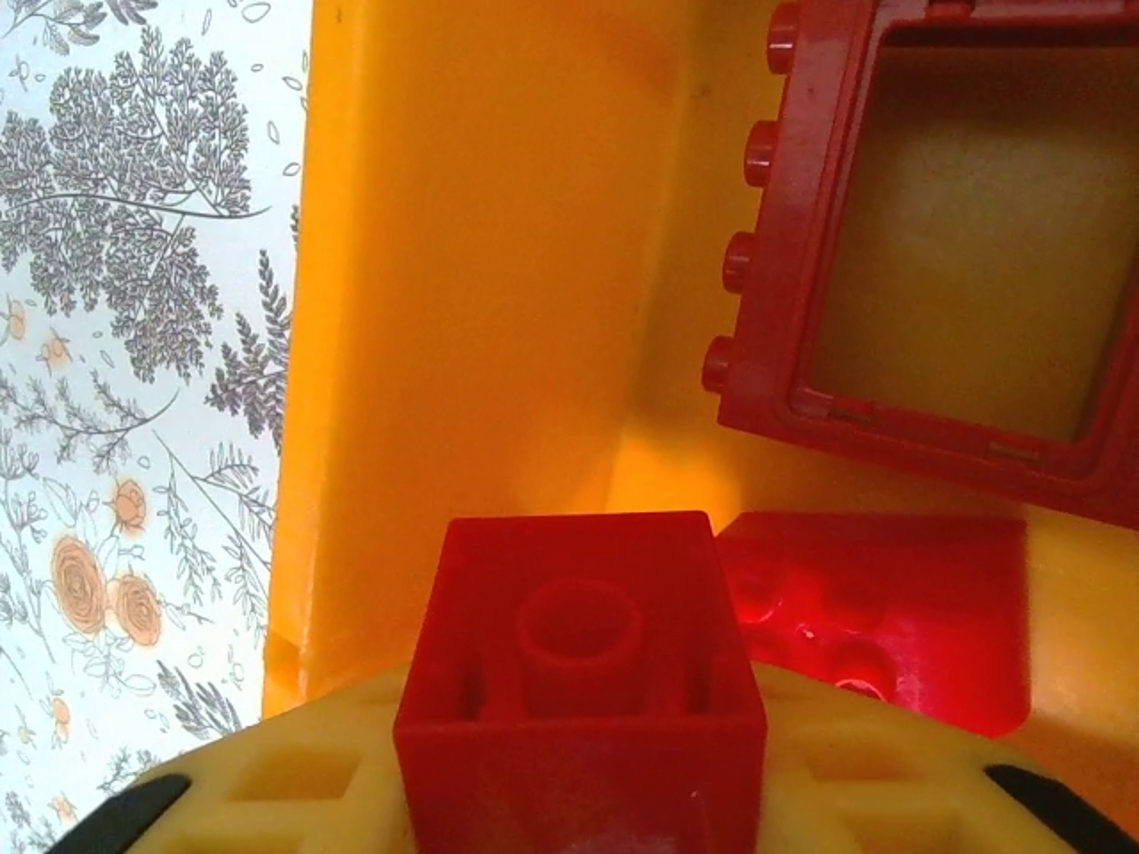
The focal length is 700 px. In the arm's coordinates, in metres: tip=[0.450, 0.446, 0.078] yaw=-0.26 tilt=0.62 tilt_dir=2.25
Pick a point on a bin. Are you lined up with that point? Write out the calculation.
Bin: at (463, 267)
Going straight down, the gripper lands at: (713, 582)
Error right in the image: about -0.013 m
Error up in the image: about 0.056 m
Image right, in the arm's axes = (cos(yaw), sin(yaw)) = (cos(-0.26), sin(-0.26)) = (0.966, -0.257)
Image up, in the arm's axes = (-sin(yaw), cos(yaw)) = (0.257, 0.966)
Move = error right * image right + error up * image up = -0.013 * (0.966, -0.257) + 0.056 * (0.257, 0.966) = (0.002, 0.057) m
Target = tip + move = (0.450, 0.446) + (0.002, 0.057) = (0.452, 0.503) m
Length of the move = sqrt(0.002^2 + 0.057^2) = 0.057 m
Lined up (within 0.02 m)? 0.057 >= 0.02, so no
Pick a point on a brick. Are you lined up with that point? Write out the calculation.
Brick: at (579, 684)
Going straight down, the gripper lands at: (713, 582)
Error right in the image: about 0.013 m (as if seen from straight overhead; perspective puts the point's pixel left of the landing spot)
Error up in the image: about 0.014 m (as if seen from straight overhead; perspective puts the point's pixel below the landing spot)
Image right, in the arm's axes = (cos(yaw), sin(yaw)) = (cos(-0.26), sin(-0.26)) = (0.966, -0.257)
Image up, in the arm's axes = (-sin(yaw), cos(yaw)) = (0.257, 0.966)
Move = error right * image right + error up * image up = 0.013 * (0.966, -0.257) + 0.014 * (0.257, 0.966) = (0.016, 0.010) m
Target = tip + move = (0.450, 0.446) + (0.016, 0.010) = (0.466, 0.456) m
Length of the move = sqrt(0.016^2 + 0.010^2) = 0.019 m
Lined up (within 0.02 m)? 0.019 < 0.02, so yes
